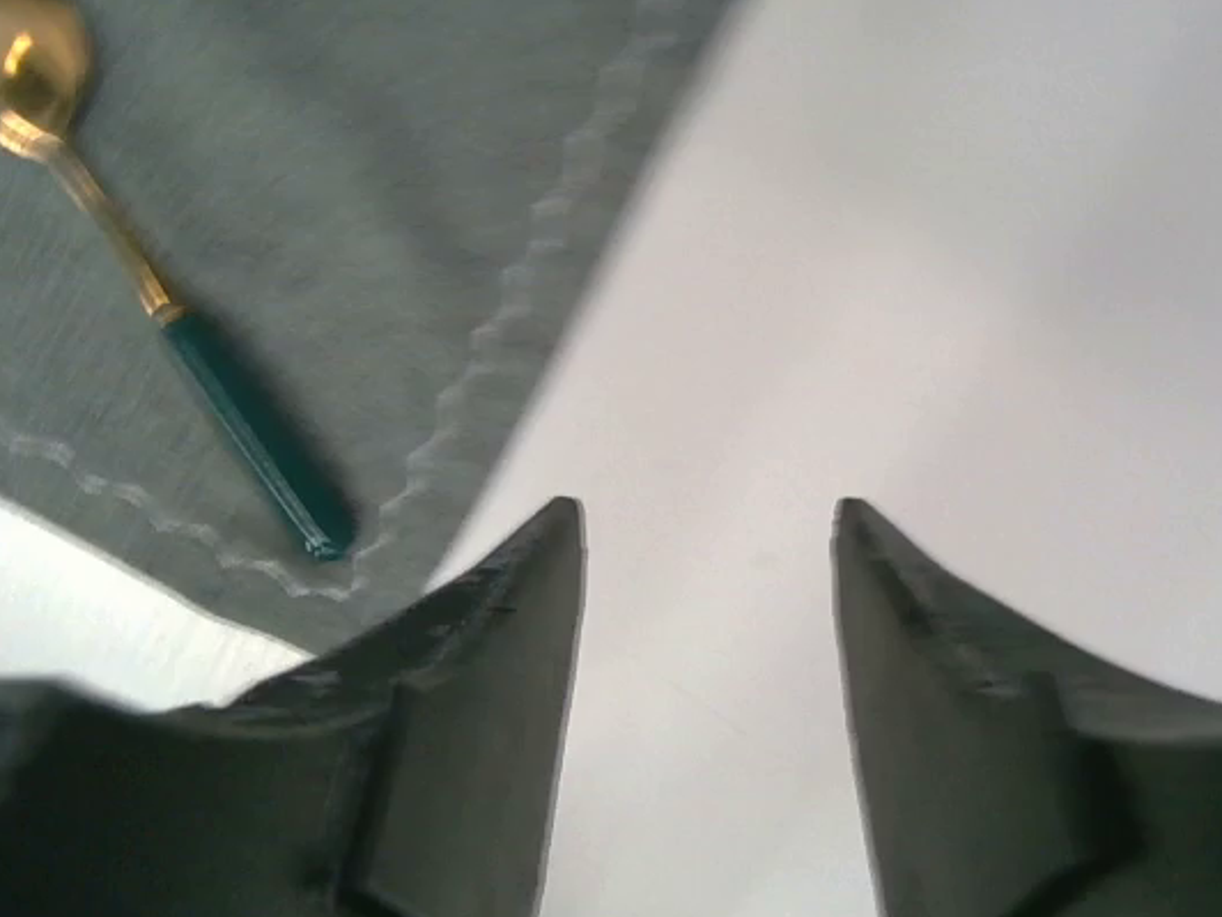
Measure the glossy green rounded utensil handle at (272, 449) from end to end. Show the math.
Real size ≈ 8.7 cm
Edge pixels: (177, 309), (343, 552)
Apparent size = √((343 − 177)² + (552 − 309)²) = 294 px
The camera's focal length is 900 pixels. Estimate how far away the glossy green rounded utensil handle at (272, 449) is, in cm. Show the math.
Depth = focal length × real size / apparent size = 900 × 8.7 / 294 = 26.6 cm
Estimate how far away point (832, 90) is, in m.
0.283
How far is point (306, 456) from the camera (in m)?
0.276
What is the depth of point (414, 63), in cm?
26.2
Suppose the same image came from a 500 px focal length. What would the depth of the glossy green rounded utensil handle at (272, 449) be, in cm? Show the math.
Depth = focal length × real size / apparent size = 500 × 8.7 / 294 = 14.8 cm
